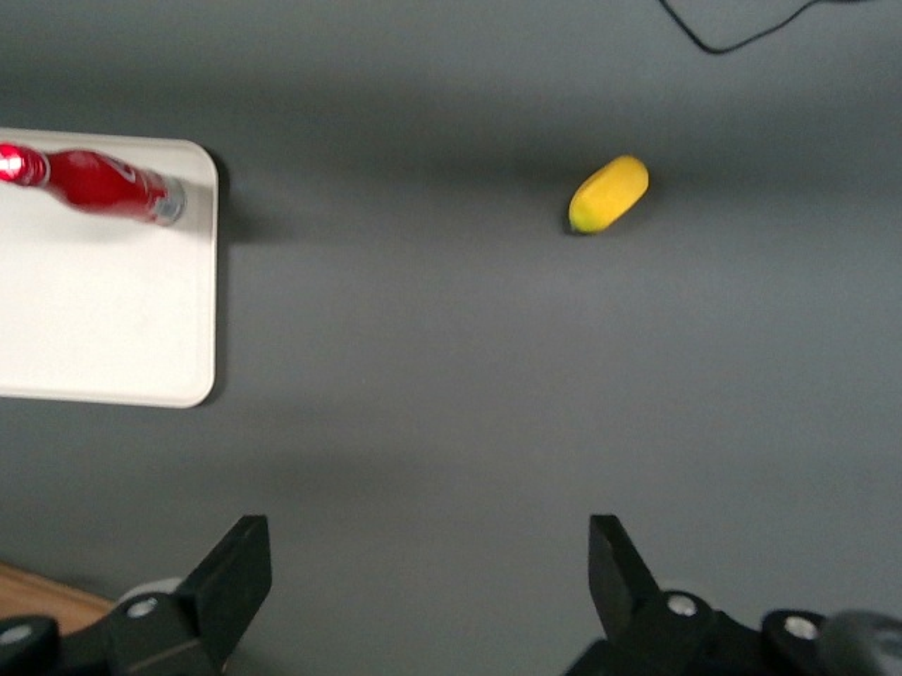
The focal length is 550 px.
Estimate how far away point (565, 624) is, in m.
0.60
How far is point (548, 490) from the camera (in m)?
0.58
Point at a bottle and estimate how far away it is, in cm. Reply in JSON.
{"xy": [92, 182], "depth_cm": 42.2}
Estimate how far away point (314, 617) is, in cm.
59.5
